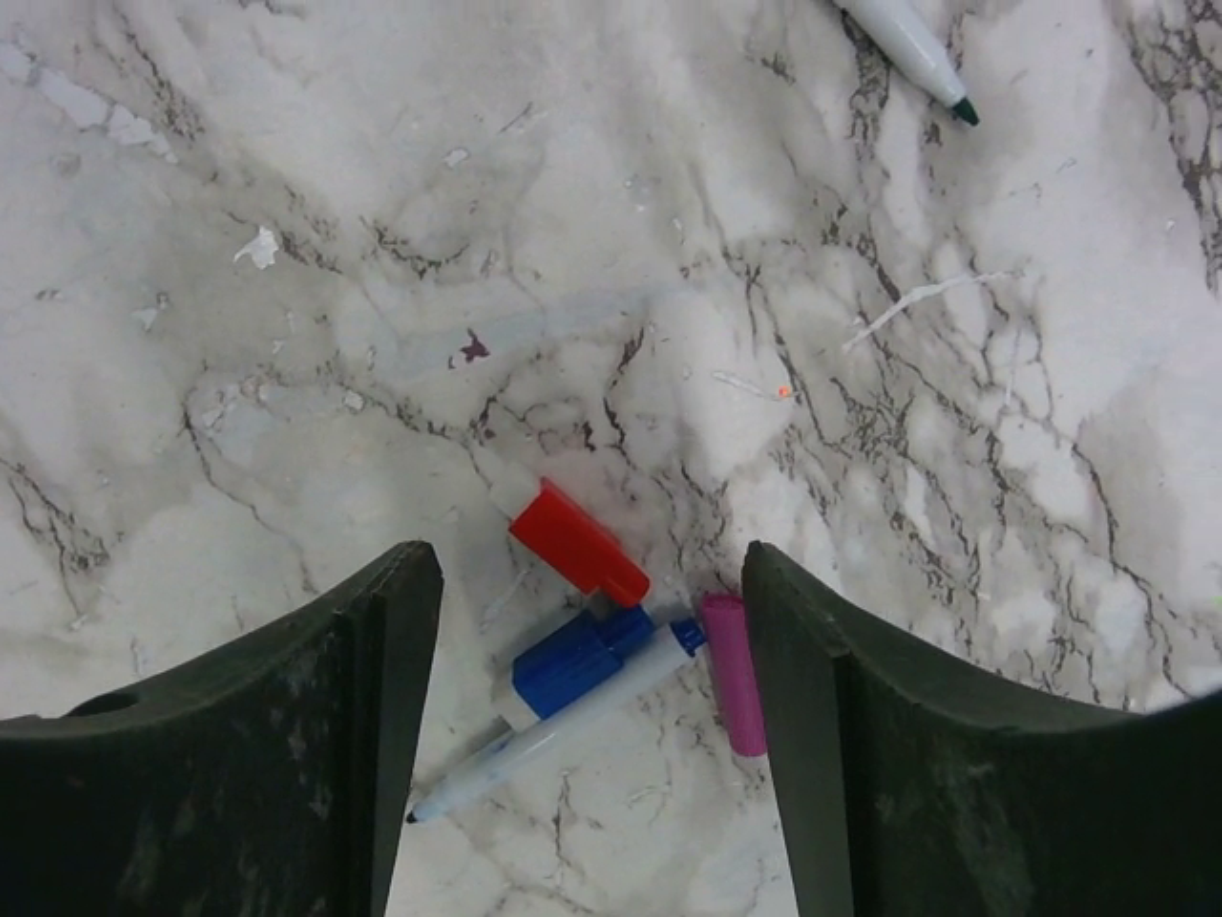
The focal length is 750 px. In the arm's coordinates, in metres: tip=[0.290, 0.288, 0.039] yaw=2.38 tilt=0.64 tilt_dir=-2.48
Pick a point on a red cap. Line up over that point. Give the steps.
Red cap: at (554, 526)
Spot straight below the gripper: (584, 542)
Offset right in the picture: about -0.006 m
Offset up in the picture: about 0.004 m
Picture right, in the arm's axes = (cos(yaw), sin(yaw)) = (cos(2.38), sin(2.38)) = (-0.724, 0.690)
Picture up, in the arm's axes = (-sin(yaw), cos(yaw)) = (-0.690, -0.724)
Move = offset right * picture right + offset up * picture up = -0.006 * (-0.724, 0.690) + 0.004 * (-0.690, -0.724) = (0.002, -0.007) m
New position = tip + move = (0.290, 0.288) + (0.002, -0.007) = (0.292, 0.281) m
Distance to move = sqrt(0.002^2 + (-0.007)^2) = 0.007 m
Lined up to begin with (within 0.02 m)? 0.007 < 0.02, so yes
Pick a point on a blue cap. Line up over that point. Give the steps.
Blue cap: at (587, 650)
Spot straight below the gripper: (584, 542)
Offset right in the picture: about 0.000 m
Offset up in the picture: about -0.026 m
Picture right, in the arm's axes = (cos(yaw), sin(yaw)) = (cos(2.38), sin(2.38)) = (-0.724, 0.690)
Picture up, in the arm's axes = (-sin(yaw), cos(yaw)) = (-0.690, -0.724)
Move = offset right * picture right + offset up * picture up = 0.000 * (-0.724, 0.690) + (-0.026) * (-0.690, -0.724) = (0.018, 0.019) m
New position = tip + move = (0.290, 0.288) + (0.018, 0.019) = (0.308, 0.307) m
Distance to move = sqrt(0.018^2 + 0.019^2) = 0.026 m
Lined up to begin with (within 0.02 m)? 0.026 >= 0.02, so no
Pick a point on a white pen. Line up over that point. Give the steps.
White pen: at (676, 640)
Spot straight below the gripper: (584, 542)
Offset right in the picture: about 0.021 m
Offset up in the picture: about -0.027 m
Picture right, in the arm's axes = (cos(yaw), sin(yaw)) = (cos(2.38), sin(2.38)) = (-0.724, 0.690)
Picture up, in the arm's axes = (-sin(yaw), cos(yaw)) = (-0.690, -0.724)
Move = offset right * picture right + offset up * picture up = 0.021 * (-0.724, 0.690) + (-0.027) * (-0.690, -0.724) = (0.003, 0.034) m
New position = tip + move = (0.290, 0.288) + (0.003, 0.034) = (0.293, 0.322) m
Distance to move = sqrt(0.003^2 + 0.034^2) = 0.034 m
Lined up to begin with (within 0.02 m)? 0.034 >= 0.02, so no
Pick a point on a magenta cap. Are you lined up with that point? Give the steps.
Magenta cap: at (722, 612)
Spot straight below the gripper: (584, 542)
Offset right in the picture: about 0.031 m
Offset up in the picture: about -0.019 m
Picture right, in the arm's axes = (cos(yaw), sin(yaw)) = (cos(2.38), sin(2.38)) = (-0.724, 0.690)
Picture up, in the arm's axes = (-sin(yaw), cos(yaw)) = (-0.690, -0.724)
Move = offset right * picture right + offset up * picture up = 0.031 * (-0.724, 0.690) + (-0.019) * (-0.690, -0.724) = (-0.009, 0.035) m
New position = tip + move = (0.290, 0.288) + (-0.009, 0.035) = (0.281, 0.323) m
Distance to move = sqrt((-0.009)^2 + 0.035^2) = 0.036 m
Lined up (within 0.02 m)? 0.036 >= 0.02, so no
